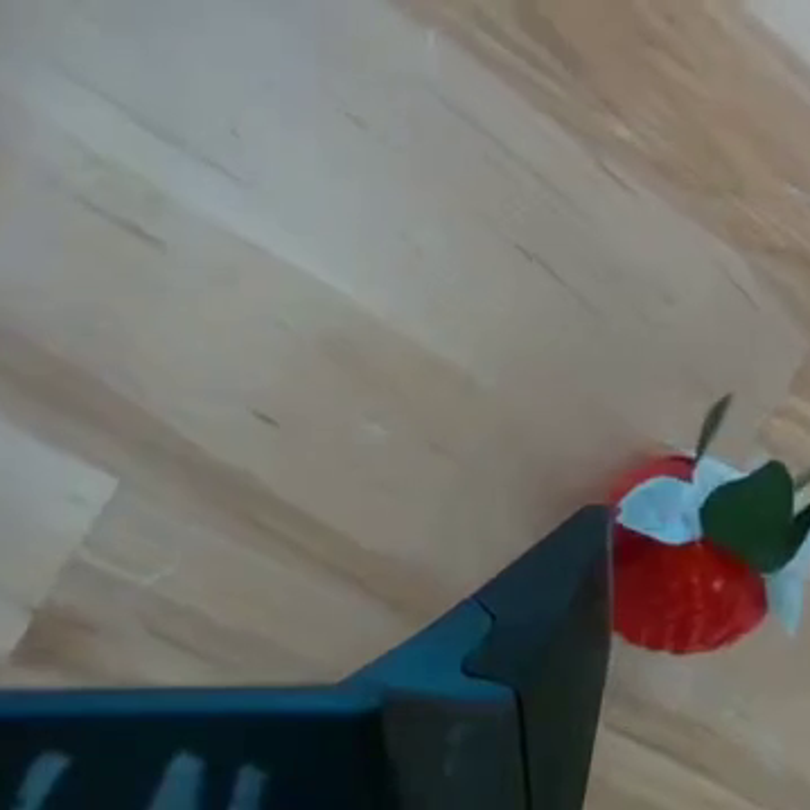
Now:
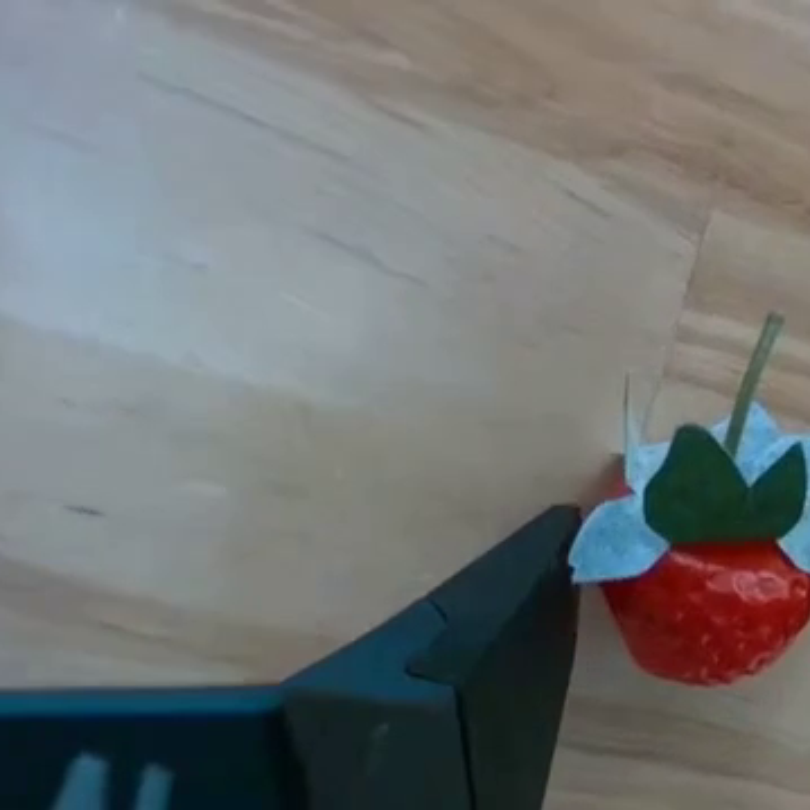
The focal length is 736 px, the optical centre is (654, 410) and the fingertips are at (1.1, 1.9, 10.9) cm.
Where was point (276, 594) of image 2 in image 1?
[397, 529]
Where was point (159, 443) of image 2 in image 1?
[345, 379]
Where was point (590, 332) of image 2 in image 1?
[710, 387]
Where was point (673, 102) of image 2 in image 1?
out of view
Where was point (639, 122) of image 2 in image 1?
[796, 235]
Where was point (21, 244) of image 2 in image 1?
[292, 192]
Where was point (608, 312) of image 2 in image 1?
[729, 376]
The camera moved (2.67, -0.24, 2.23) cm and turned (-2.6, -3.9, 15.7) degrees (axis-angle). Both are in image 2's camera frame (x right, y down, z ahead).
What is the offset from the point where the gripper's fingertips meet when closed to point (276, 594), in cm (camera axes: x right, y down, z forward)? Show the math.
In image 1: (397, 529)
Lens distortion: small
Without the rotation = (397, 529) rotated by (2.6, 3.9, -15.7) degrees = (489, 550)
Parallax in x = 489 - 276 = 213 px
Pixels from centre = 489 - 654 = -165 px
Depth = (focal length * move right - pixels from centre * move ahead) / parallax = (736 * 2.67 - (-165) * 2.23) / 213 = (1965.12 - (-367.95)) / 213 = 2333.07 / 213 = 11.0 cm
Right of the camera = (x - centre x) * depth / focal length = (276 - 654) * 11.0 / 736 = -5.6 cm
Down from the camera = (y - centre y) * depth / focal length = (594 - 410) * 11.0 / 736 = 2.8 cm
From the fingertips = (right, down, depth) - fingertips = (-5.6, 2.8, 11.0) - (1.1, 1.9, 10.9) = (-6.7, 0.9, 0.1) cm
Would closing now pinch that exact spot? no
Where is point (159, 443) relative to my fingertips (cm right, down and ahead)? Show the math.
In image 1: (345, 379)
Lens distortion: small
Without the rotation = (345, 379) rotated by (2.6, 3.9, -15.7) degrees = (400, 423)
Parallax in x = 400 - 159 = 241 px
Pixels from centre = 400 - 654 = -254 px
Depth = (focal length * move right - pixels from centre * move ahead) / parallax = (736 * 2.67 - (-254) * 2.23) / 241 = (1965.12 - (-566.42)) / 241 = 2531.54 / 241 = 10.5 cm
Right of the camera = (x - centre x) * depth / focal length = (159 - 654) * 10.5 / 736 = -7.1 cm
Down from the camera = (y - centre y) * depth / focal length = (443 - 410) * 10.5 / 736 = 0.5 cm
From the fingertips = (right, down, depth) - fingertips = (-7.1, 0.5, 10.5) - (1.1, 1.9, 10.9) = (-8.2, -1.4, -0.4) cm
Would closing now pinch that exact spot? no
